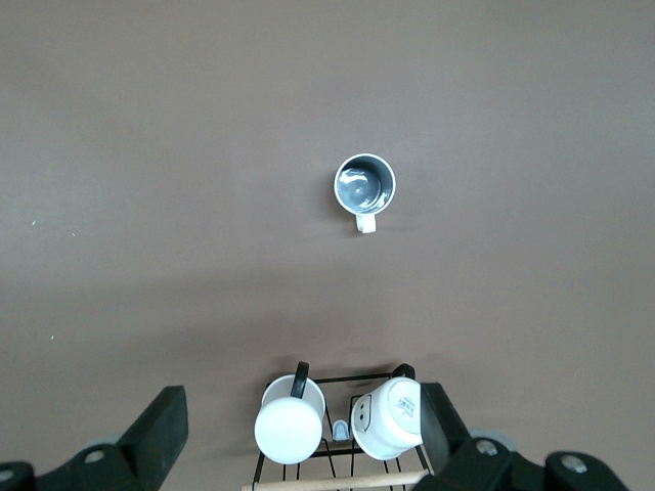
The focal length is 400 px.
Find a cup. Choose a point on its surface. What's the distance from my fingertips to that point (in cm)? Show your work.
Where the fingertips would meet: pixel (304, 391), depth ~ 16.4 cm
Cup: pixel (290, 418), depth ~ 49.6 cm
Ahead = object depth - fingertip depth = 49.6 - 16.4 = 33.2 cm
Right of the fingertips ~ -3.9 cm
Down from the fingertips ~ 15.6 cm
Total distance = sqrt(ahead**2 + right**2 + down**2) = sqrt(33.2**2 + (-3.9)**2 + 15.6**2) = 36.9 cm
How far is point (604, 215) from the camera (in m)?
0.636
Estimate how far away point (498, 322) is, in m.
0.651
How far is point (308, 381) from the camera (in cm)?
58.2
